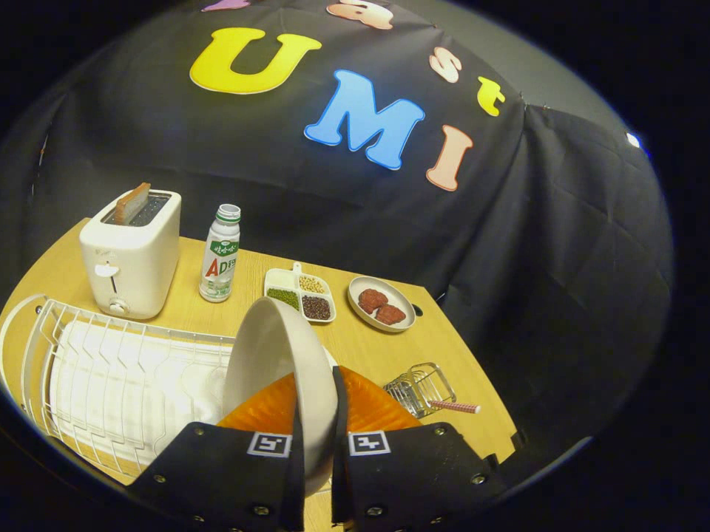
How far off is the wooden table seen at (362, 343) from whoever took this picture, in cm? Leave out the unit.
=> 47.1
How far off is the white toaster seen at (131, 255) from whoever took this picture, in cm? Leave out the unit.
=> 19.9
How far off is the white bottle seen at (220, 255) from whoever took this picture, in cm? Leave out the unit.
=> 32.8
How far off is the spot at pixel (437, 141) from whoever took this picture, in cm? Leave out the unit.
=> 77.1
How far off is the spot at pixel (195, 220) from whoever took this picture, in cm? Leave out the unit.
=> 57.4
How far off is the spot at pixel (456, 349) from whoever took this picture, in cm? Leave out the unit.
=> 57.8
